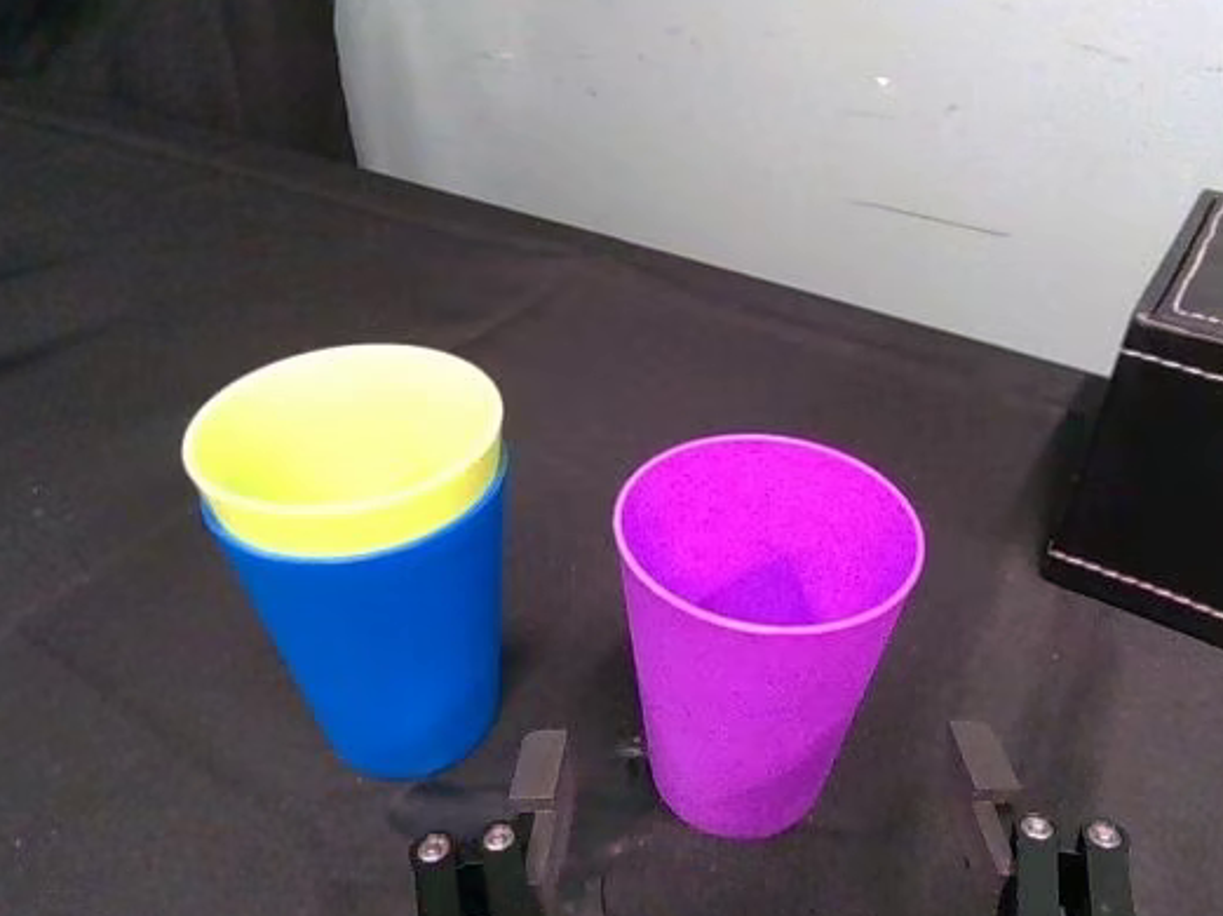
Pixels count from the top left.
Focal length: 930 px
<question>Longest visible extent of the purple cup seen at (771, 550), in inches? A rough figure will do. Spell it out.</question>
<answer>four inches</answer>
